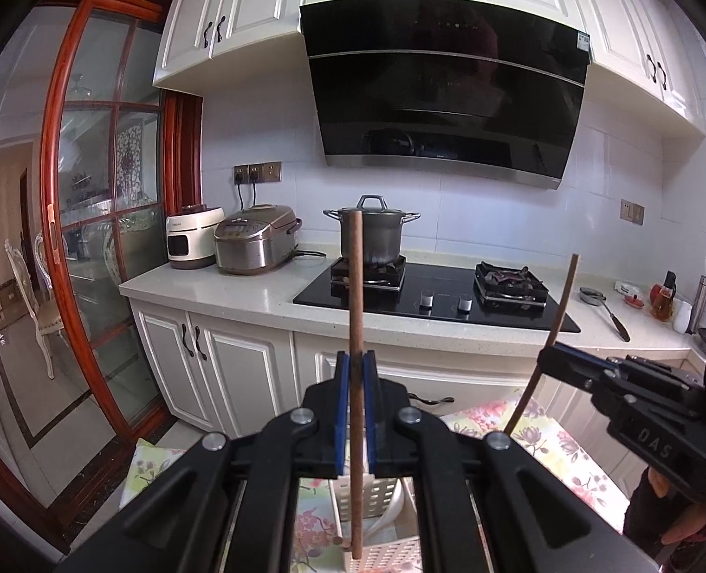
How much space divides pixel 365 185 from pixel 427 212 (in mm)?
269

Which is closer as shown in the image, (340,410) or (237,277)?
(340,410)

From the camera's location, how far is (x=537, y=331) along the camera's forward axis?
0.601m

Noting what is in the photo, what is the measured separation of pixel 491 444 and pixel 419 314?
644 millimetres

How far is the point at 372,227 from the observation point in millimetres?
795

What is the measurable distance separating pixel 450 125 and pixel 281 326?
0.809m

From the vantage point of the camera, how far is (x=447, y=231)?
1.097m

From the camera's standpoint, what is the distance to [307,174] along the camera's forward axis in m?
1.146

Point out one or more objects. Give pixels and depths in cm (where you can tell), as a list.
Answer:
- grey lidded pot [372, 233]: 80.3 cm
- floral tablecloth [562, 448]: 36.7 cm
- white perforated utensil basket [380, 549]
- black gas hob [432, 299]: 77.3 cm
- brown chopstick [355, 310]
- black range hood [445, 90]: 70.7 cm

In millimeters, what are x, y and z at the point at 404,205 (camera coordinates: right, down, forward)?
(203, -323, 1102)

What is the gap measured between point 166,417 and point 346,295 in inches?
49.11

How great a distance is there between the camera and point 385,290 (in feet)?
2.714

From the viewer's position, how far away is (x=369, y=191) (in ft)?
3.654

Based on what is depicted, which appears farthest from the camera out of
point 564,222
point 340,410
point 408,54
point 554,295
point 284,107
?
point 284,107

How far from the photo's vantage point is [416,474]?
6.3 cm

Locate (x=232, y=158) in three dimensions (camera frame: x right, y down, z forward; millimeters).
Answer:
(-578, -617, 1194)

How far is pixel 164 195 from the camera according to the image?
1156 mm

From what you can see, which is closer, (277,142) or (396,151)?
(396,151)
